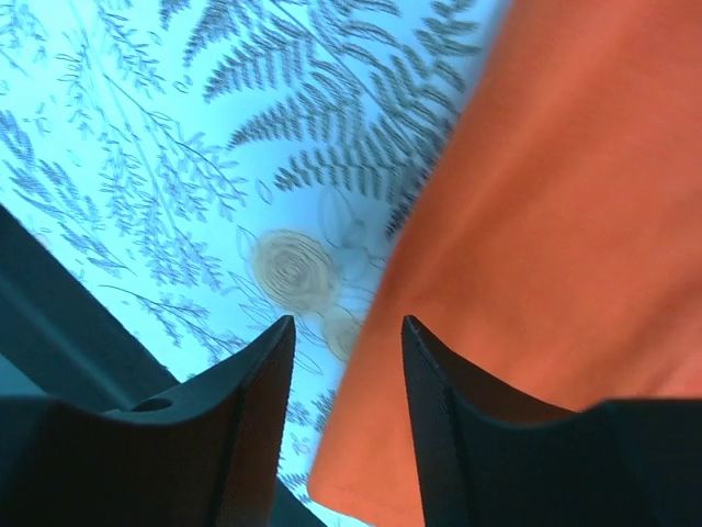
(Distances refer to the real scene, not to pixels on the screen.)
1. What distance is there between the point at x=223, y=178 and the point at x=443, y=70?
~0.090 metres.
2. Does the camera see the point at x=443, y=70 at a greater distance than the point at x=223, y=178?
No.
3. The point at x=518, y=281 is how far from the camera?
~0.150 metres.
